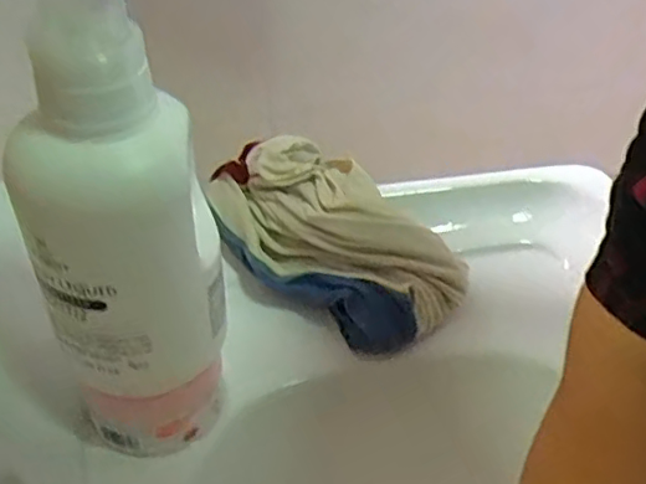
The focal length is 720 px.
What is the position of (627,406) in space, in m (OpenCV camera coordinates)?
(0.128, 0.069, 0.298)

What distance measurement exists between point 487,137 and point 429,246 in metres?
1.197

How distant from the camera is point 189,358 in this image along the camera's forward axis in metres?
0.383

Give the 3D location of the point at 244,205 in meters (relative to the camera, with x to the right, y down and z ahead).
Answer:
(-0.058, -0.027, 0.528)

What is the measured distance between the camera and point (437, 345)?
1.595ft

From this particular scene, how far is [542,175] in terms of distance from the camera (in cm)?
56.7

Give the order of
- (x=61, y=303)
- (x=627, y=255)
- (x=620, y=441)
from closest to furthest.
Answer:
(x=627, y=255) → (x=620, y=441) → (x=61, y=303)

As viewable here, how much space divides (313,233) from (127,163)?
20.3 cm

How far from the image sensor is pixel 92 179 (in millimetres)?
310

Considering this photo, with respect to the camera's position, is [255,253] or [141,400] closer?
[141,400]

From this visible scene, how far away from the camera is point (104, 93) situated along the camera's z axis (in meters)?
0.294

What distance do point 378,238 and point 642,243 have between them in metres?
0.236

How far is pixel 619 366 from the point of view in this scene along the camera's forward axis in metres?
0.295

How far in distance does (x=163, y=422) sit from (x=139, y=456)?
36mm

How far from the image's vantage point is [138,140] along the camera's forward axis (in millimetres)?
312

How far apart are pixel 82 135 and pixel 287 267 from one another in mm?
233

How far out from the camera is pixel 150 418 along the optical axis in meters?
0.401

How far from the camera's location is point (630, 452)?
302 millimetres

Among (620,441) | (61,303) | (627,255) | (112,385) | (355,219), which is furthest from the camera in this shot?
(355,219)

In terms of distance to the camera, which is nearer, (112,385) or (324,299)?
(112,385)

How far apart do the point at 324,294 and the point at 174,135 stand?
197 mm

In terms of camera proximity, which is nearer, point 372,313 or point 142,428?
point 142,428

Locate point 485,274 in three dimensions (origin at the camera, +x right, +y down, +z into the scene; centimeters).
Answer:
(12.1, 2.5, 53.1)
